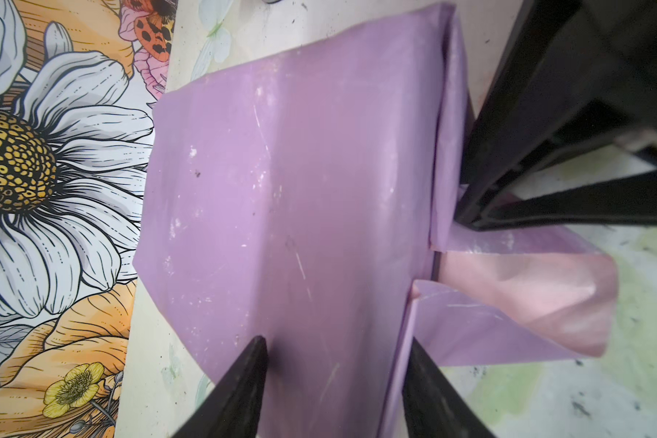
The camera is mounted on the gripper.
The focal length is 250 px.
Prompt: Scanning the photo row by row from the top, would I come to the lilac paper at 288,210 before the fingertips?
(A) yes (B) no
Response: (A) yes

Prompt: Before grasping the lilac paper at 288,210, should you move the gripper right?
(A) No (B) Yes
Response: (A) No

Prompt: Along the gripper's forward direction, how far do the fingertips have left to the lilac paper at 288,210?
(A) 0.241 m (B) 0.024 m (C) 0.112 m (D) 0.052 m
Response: (B) 0.024 m

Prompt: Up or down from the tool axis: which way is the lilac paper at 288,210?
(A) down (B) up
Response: (B) up

